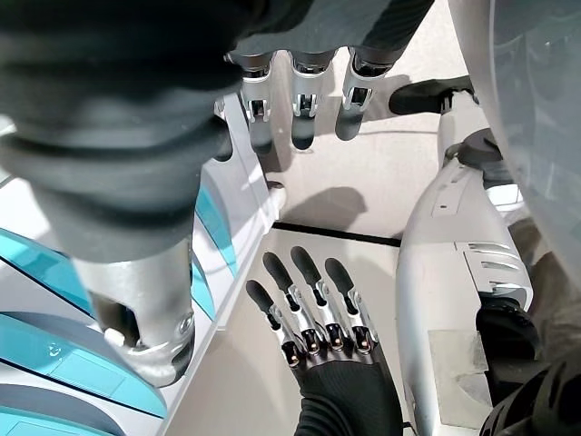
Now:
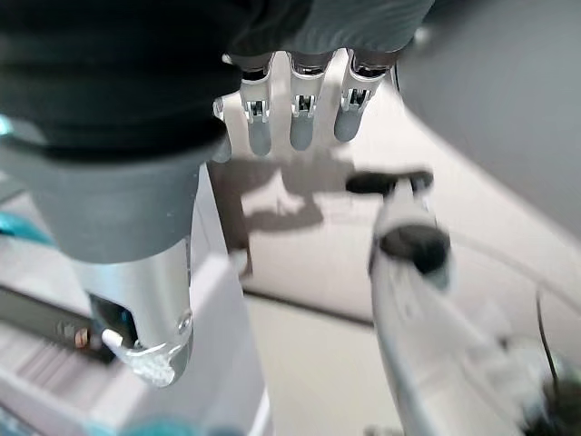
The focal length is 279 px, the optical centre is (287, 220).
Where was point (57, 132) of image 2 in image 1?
on the gripper
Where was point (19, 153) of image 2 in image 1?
on the gripper
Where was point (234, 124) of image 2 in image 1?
hidden
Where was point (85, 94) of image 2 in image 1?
on the gripper
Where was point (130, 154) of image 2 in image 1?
on the gripper
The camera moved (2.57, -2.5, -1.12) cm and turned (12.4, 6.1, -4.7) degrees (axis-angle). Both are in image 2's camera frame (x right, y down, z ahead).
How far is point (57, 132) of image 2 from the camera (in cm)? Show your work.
Match in image 1: it moves with the camera, so can't triangulate
Depth by eye ≈ 4.5 cm
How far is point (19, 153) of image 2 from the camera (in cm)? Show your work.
Match in image 1: it moves with the camera, so can't triangulate
Depth by eye ≈ 4.6 cm
